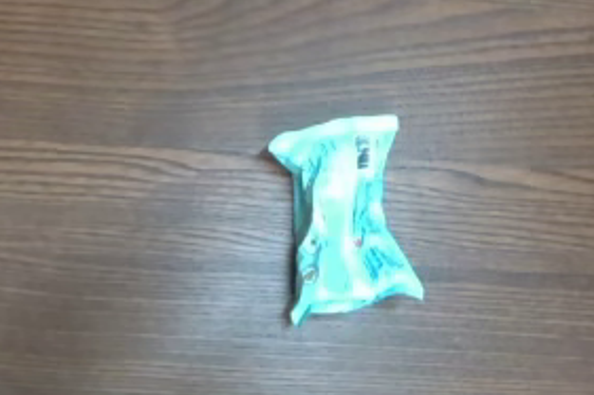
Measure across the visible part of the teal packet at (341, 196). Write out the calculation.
Real span ≈ 12.0 cm
Opposite edges: (330, 120), (357, 306)
Apparent span = √((357 - 330)² + (306 - 120)²) = 188 px
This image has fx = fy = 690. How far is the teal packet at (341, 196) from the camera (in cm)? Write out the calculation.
Depth = focal length · real span / apparent span = 690 · 12.0 / 188 = 44.0 cm
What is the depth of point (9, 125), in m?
0.444
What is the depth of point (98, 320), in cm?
42.5
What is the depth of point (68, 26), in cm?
46.2
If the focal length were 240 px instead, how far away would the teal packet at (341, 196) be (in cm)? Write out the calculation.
Depth = focal length · real span / apparent span = 240 · 12.0 / 188 = 15.3 cm
